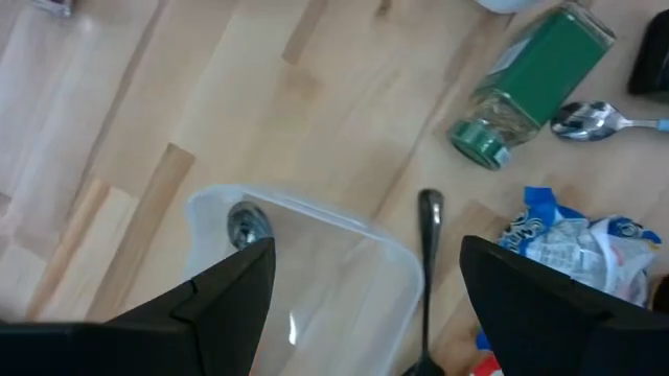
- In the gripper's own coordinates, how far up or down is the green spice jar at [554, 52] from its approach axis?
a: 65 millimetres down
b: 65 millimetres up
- b
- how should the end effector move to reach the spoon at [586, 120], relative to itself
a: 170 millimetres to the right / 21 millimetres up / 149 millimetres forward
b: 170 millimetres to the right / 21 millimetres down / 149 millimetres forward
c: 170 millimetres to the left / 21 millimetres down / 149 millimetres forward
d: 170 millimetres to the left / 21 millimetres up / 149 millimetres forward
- a
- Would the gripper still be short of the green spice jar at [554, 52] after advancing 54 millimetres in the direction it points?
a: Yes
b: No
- a
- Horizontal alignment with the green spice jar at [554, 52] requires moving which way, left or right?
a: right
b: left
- a
